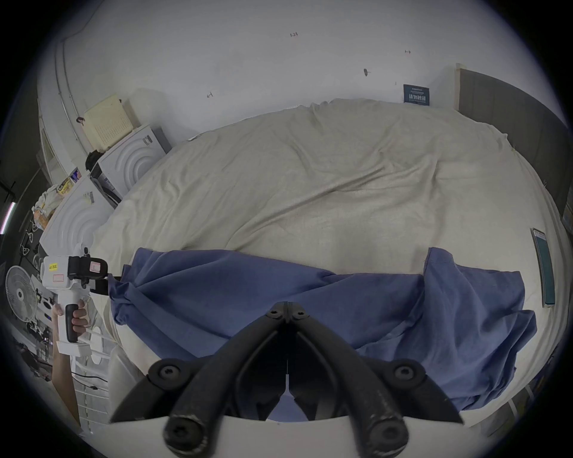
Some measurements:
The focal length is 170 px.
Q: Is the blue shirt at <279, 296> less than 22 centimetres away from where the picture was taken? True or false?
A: True.
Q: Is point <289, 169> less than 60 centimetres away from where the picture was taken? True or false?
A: True.
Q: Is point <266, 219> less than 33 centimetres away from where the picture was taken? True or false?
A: True.
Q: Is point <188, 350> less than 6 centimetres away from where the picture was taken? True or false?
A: False.
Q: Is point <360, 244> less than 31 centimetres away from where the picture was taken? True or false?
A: True.
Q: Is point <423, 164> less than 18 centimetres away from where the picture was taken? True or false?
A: False.
